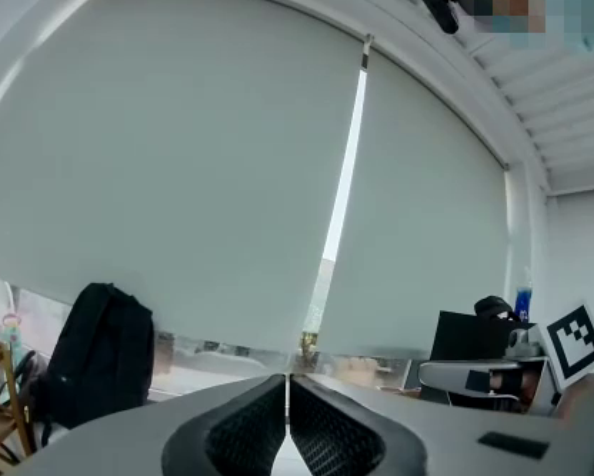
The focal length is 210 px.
### What's the z-distance of the pale roller blind @ (186, 163) from the camera?
A) 142.5 cm B) 67.5 cm
B

### Along the viewing direction, how far away is the spot at (272, 92)?
A) 82.7 cm B) 167.0 cm
A

### Does the camera see the spot at (449, 352) at a greater distance than the spot at (174, 413)?
A) No B) Yes
B

### is the camera less than 260 cm away from the spot at (377, 79)
A) No B) Yes
B

### Find which of the spot at (310, 260) and the spot at (377, 380) lies farther from the camera.
A) the spot at (310, 260) B) the spot at (377, 380)
B

### Please tell me the depth of the spot at (212, 100) as seen from the camera.
A) 43.6 cm B) 73.3 cm
B

